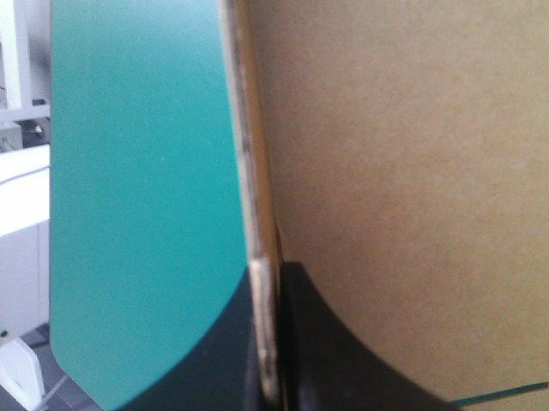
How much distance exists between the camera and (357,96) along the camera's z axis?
0.160 m

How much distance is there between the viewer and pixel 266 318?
0.092 metres

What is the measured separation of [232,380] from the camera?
66 millimetres

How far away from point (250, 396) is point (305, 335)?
2.1cm

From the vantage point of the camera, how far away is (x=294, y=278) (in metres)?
0.105

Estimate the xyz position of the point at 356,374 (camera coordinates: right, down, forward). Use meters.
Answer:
(0.013, 0.030, 0.067)

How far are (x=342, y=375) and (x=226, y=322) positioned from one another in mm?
28

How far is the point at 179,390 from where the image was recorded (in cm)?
6.3

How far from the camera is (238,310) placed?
90 millimetres

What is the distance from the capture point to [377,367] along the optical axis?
0.227ft

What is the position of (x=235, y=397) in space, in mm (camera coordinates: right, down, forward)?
(-5, 30, 60)

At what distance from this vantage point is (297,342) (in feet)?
0.258

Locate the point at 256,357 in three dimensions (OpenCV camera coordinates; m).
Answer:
(-0.003, 0.030, 0.074)

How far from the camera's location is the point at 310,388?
0.063 meters
